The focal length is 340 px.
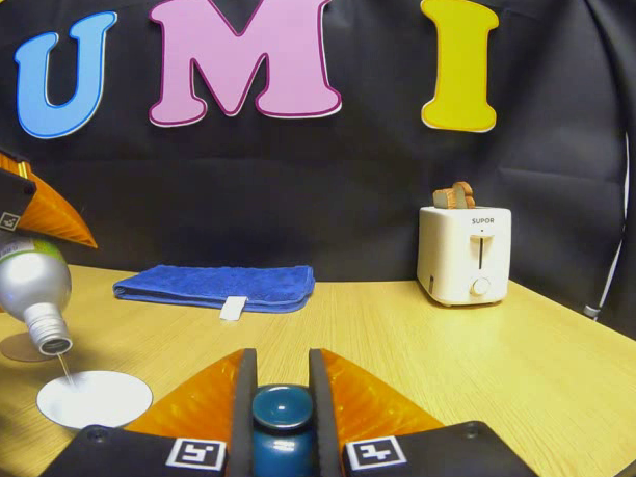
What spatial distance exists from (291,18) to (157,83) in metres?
0.315

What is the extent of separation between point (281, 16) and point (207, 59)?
180 mm

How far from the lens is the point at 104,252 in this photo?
0.686 m

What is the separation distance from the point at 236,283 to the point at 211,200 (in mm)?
201

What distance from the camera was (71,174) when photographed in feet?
1.998

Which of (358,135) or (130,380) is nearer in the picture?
(130,380)

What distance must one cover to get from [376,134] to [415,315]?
37.5 cm

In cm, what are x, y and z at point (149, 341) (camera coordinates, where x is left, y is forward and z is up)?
(21.5, 37.6, -15.9)

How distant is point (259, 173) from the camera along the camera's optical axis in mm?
629

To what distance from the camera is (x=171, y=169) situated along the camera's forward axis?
624 millimetres

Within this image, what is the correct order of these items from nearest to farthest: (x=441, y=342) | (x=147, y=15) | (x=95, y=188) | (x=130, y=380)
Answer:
(x=130, y=380) → (x=441, y=342) → (x=147, y=15) → (x=95, y=188)

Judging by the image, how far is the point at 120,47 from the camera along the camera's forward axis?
20.14 inches

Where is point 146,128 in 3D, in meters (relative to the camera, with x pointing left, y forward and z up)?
(0.356, 0.588, 0.257)

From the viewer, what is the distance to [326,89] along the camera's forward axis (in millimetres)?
566

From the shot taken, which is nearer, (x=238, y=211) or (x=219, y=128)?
(x=219, y=128)

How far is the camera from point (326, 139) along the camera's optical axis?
604mm

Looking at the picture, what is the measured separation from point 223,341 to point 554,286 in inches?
28.08

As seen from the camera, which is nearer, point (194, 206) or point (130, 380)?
point (130, 380)

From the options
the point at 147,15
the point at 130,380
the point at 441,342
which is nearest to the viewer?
the point at 130,380

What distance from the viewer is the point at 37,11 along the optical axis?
0.420 meters

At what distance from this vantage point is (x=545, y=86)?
52.4 centimetres

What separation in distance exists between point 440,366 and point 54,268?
38.5cm

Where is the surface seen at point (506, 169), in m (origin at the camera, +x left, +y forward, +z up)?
(-0.395, 0.594, 0.149)
